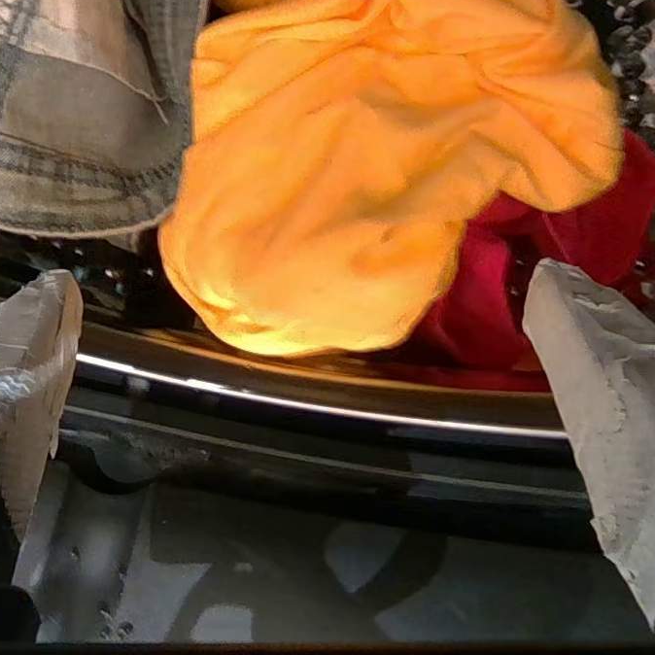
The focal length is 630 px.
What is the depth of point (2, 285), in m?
0.194
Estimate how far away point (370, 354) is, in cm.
19.9
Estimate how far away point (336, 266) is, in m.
0.182
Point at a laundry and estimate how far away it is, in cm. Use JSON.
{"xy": [368, 151], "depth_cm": 17.6}
